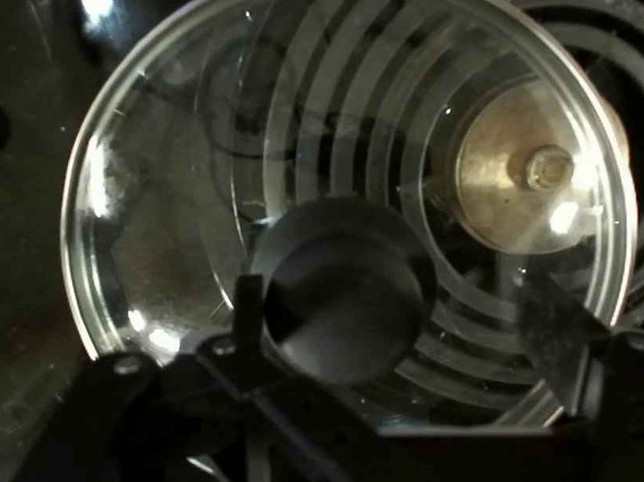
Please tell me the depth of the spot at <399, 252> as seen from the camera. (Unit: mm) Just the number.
165

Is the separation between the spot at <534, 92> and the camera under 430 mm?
Yes.

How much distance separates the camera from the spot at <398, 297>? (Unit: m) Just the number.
0.159

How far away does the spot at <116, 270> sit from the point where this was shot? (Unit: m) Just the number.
0.211

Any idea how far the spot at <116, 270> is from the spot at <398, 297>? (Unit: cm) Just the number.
11.0

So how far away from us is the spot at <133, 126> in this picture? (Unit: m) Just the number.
0.198

